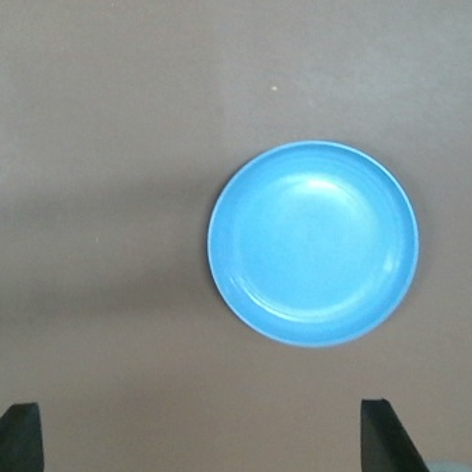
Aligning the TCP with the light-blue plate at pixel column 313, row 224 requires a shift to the right.
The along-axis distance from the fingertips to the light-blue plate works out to 36.0 centimeters.
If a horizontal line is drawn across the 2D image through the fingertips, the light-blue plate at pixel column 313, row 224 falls above it.
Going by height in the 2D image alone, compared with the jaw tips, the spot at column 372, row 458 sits lower.
